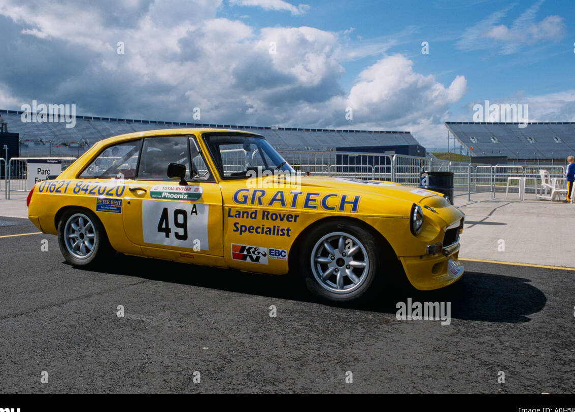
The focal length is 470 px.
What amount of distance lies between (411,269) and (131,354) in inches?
85.6

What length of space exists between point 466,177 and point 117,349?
17.7 meters

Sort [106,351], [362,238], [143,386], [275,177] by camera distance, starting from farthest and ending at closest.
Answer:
[275,177]
[362,238]
[106,351]
[143,386]

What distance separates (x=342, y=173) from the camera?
1176 centimetres

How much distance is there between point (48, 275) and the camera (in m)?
4.97

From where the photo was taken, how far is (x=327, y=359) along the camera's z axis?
2.91 meters

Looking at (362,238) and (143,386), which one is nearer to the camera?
(143,386)

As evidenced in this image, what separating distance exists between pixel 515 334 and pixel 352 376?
4.76ft

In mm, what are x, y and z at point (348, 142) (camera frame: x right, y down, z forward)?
(9996, -10521, 77532)

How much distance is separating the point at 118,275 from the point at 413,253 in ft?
10.3

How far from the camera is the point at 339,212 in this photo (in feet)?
12.7

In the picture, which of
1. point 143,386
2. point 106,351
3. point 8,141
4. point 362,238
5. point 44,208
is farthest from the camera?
point 8,141

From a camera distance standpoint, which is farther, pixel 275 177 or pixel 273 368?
pixel 275 177

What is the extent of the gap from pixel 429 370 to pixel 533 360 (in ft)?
2.32

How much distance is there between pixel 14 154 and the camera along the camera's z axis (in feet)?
129

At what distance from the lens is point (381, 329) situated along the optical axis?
11.3 feet

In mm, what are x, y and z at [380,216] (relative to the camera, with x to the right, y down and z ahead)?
(739, 85, 3766)

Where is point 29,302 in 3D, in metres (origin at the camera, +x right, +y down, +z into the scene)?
(-2.22, 0.83, 3.99)

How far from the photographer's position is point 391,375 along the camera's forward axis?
107 inches

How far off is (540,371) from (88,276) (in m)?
4.20

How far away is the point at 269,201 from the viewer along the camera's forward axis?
4142mm

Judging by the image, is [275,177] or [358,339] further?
[275,177]

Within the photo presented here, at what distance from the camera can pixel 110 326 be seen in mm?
3442
